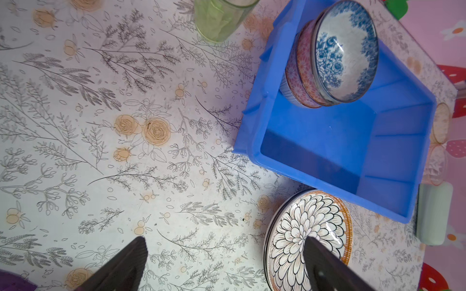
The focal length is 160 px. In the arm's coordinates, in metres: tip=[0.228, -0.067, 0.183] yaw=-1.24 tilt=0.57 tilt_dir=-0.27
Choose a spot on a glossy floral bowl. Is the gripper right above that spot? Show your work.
Glossy floral bowl: at (313, 214)
Going straight down, the gripper lands at: (186, 186)
Error right in the picture ≈ 0.252 m
Error up in the picture ≈ -0.070 m
Picture right, in the arm's axes = (cos(yaw), sin(yaw)) = (cos(-1.24), sin(-1.24)) = (0.325, -0.946)
Picture up, in the arm's axes = (-sin(yaw), cos(yaw)) = (0.946, 0.325)
Move = error right * picture right + error up * picture up = 0.252 * (0.325, -0.946) + (-0.070) * (0.946, 0.325) = (0.016, -0.261) m
Goal = tip + move = (0.228, -0.067) + (0.016, -0.261) = (0.244, -0.328) m
Length of the move = sqrt(0.016^2 + (-0.261)^2) = 0.261 m
Lined up (within 0.02 m)? 0.261 >= 0.02, so no
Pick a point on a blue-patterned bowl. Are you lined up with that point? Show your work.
Blue-patterned bowl: at (345, 41)
Going straight down, the gripper lands at: (186, 186)
Error right in the picture ≈ 0.227 m
Error up in the picture ≈ 0.209 m
Picture right, in the arm's axes = (cos(yaw), sin(yaw)) = (cos(-1.24), sin(-1.24)) = (0.325, -0.946)
Picture up, in the arm's axes = (-sin(yaw), cos(yaw)) = (0.946, 0.325)
Move = error right * picture right + error up * picture up = 0.227 * (0.325, -0.946) + 0.209 * (0.946, 0.325) = (0.271, -0.147) m
Goal = tip + move = (0.228, -0.067) + (0.271, -0.147) = (0.499, -0.214) m
Length of the move = sqrt(0.271^2 + (-0.147)^2) = 0.308 m
Lined up (within 0.02 m)? 0.308 >= 0.02, so no
